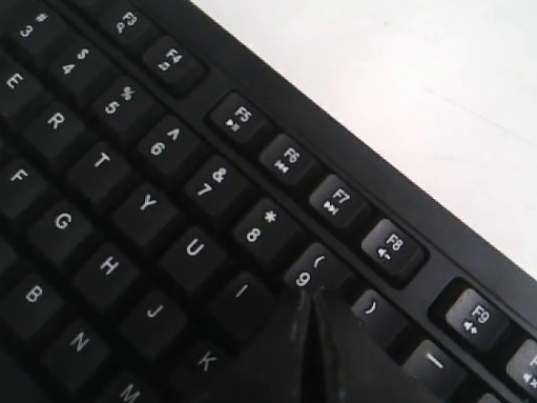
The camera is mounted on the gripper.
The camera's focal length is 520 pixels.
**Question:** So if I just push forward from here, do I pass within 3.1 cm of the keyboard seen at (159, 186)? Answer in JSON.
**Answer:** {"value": false}

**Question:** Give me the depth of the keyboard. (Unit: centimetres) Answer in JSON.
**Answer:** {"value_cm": 14.8}

